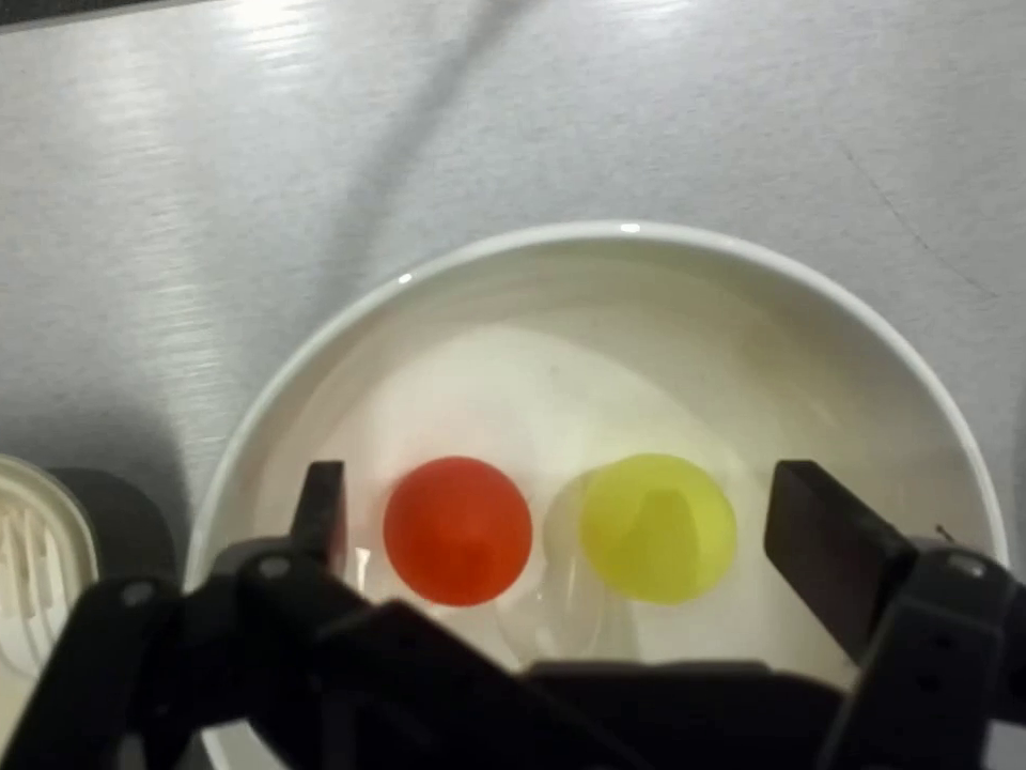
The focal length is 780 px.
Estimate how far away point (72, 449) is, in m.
0.24
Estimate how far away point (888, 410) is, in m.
0.17
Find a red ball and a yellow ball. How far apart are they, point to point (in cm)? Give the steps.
Red ball: at (457, 517), depth ≈ 20.2 cm
Yellow ball: at (657, 520), depth ≈ 20.1 cm
Offset across the image ≈ 5.1 cm
Depth offset = 20.2 - 20.1 = 0.1 cm
Straight-line distance = √(offset across the image² + depth offset²) = √(5.1² + 0.1²) = 5.1 cm
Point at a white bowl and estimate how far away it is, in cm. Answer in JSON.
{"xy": [586, 343], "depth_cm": 21.2}
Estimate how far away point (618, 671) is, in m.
0.10
